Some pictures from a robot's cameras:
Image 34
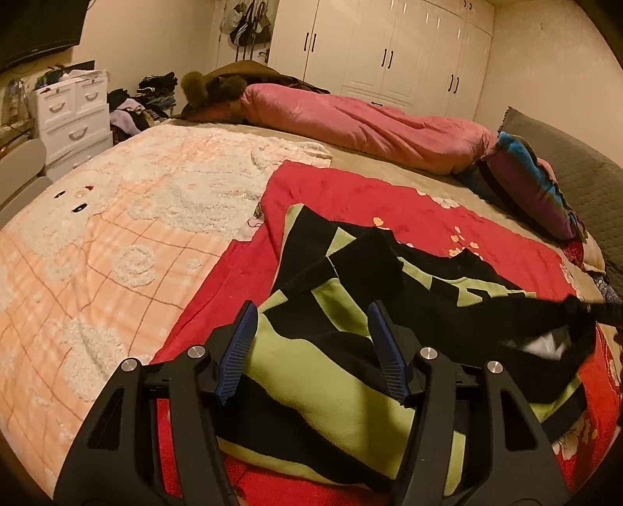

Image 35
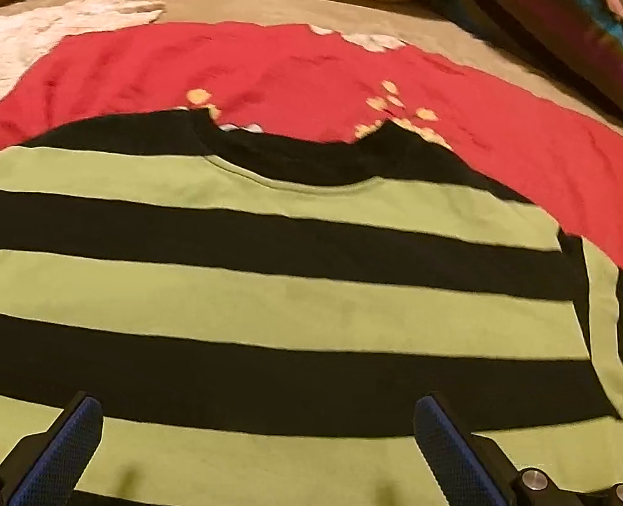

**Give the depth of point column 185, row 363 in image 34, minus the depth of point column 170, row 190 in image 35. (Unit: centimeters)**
-15.0 centimetres

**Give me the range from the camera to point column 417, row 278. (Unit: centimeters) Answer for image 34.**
25.0 centimetres

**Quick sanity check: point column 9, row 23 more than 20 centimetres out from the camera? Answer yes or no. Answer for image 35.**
yes

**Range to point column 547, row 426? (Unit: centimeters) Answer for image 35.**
16.4 centimetres

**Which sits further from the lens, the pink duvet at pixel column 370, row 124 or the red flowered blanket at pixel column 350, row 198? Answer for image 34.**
the pink duvet

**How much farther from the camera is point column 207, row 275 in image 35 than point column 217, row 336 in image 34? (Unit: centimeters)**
10.3 centimetres

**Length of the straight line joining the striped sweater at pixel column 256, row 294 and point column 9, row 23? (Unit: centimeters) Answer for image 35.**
69.3 centimetres

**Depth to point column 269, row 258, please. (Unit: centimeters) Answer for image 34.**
25.5 centimetres

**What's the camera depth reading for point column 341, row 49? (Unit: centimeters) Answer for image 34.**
177.9 centimetres

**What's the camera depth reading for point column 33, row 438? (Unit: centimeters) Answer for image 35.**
7.0 centimetres

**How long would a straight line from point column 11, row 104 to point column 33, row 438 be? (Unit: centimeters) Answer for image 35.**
28.9 centimetres

